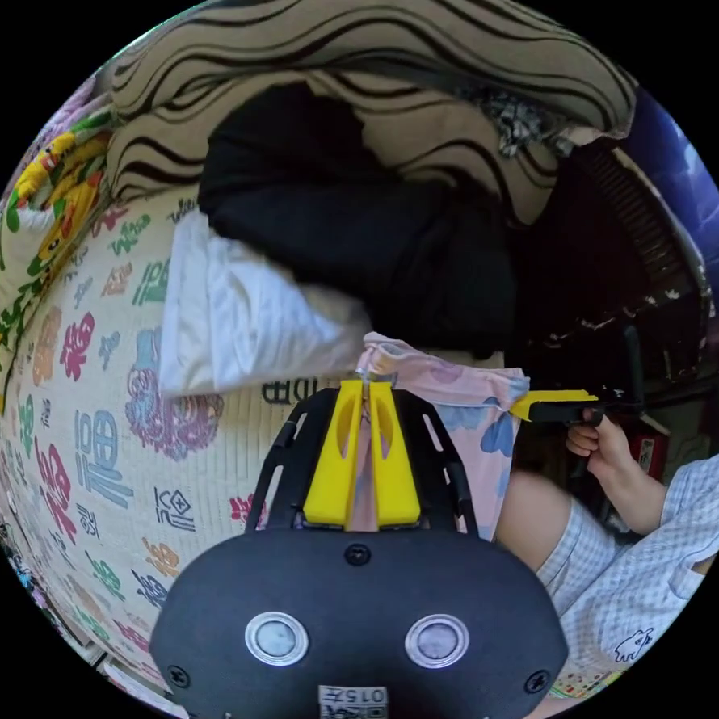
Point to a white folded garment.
232,319
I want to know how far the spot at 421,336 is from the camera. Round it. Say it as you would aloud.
Twenty-four centimetres.
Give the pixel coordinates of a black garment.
353,224
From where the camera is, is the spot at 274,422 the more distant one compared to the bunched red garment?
Can't see any bunched red garment.
